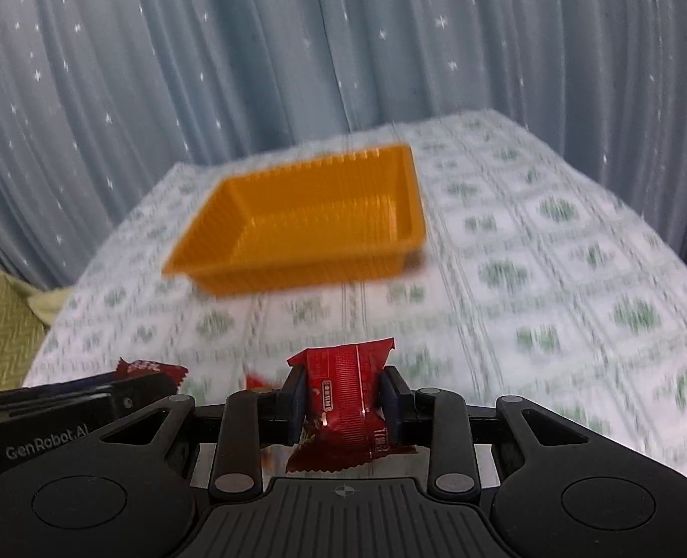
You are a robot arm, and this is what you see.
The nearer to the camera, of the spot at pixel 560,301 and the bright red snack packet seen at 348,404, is the bright red snack packet seen at 348,404.
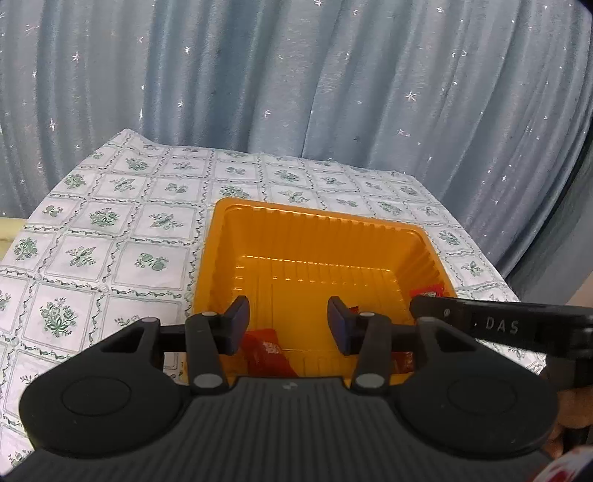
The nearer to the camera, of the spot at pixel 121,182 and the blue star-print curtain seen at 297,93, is the spot at pixel 121,182.
